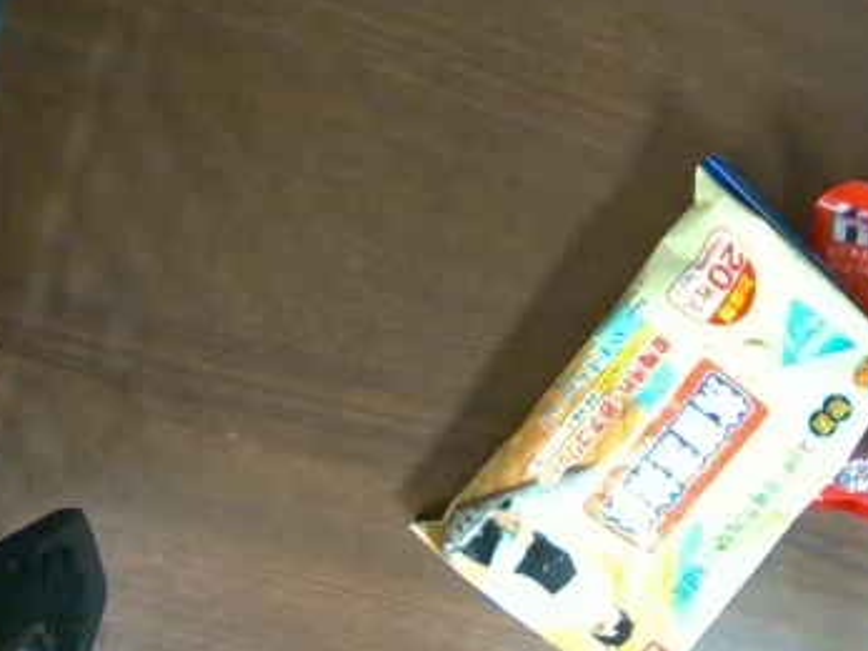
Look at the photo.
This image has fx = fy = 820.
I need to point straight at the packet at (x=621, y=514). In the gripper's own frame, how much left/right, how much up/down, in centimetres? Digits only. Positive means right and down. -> (+5.0, +17.5)
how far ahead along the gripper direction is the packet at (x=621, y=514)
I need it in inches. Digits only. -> 7.6
